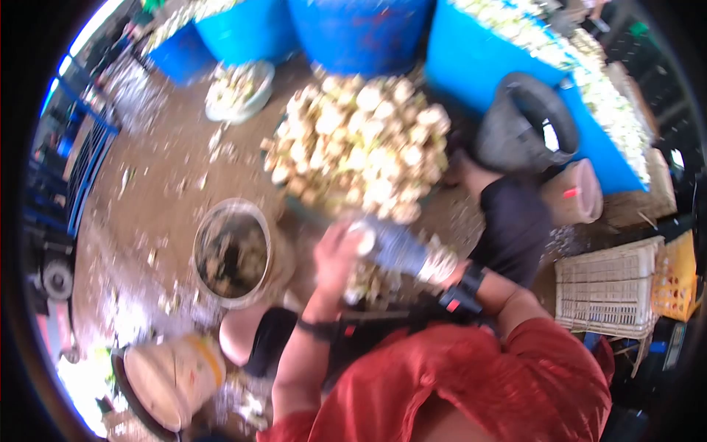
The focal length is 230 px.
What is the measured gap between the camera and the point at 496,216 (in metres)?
0.421

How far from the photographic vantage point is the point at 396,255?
35.9 centimetres

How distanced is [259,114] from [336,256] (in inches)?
32.58

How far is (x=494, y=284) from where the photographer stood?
322 mm

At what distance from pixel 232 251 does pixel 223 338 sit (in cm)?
38.3

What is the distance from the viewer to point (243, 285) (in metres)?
0.609

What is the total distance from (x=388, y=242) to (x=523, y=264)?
0.883 feet

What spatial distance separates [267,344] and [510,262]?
462 millimetres

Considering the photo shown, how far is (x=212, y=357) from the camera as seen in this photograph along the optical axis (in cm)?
55.6

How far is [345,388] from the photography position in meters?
0.238

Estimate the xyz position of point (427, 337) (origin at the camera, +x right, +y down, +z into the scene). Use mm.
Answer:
(78, 152, 268)

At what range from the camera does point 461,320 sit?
32.4 centimetres

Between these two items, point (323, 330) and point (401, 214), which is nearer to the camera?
point (323, 330)

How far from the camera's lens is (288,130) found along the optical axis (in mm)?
520

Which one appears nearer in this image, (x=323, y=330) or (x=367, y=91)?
(x=323, y=330)

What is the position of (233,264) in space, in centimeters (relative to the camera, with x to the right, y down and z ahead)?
(-42.7, 12.5, 61.0)

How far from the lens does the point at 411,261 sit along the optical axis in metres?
0.364

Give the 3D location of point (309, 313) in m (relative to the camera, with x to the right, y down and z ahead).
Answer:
(-0.095, 0.143, 0.333)

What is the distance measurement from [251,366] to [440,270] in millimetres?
376

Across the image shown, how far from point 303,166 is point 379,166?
0.630 feet
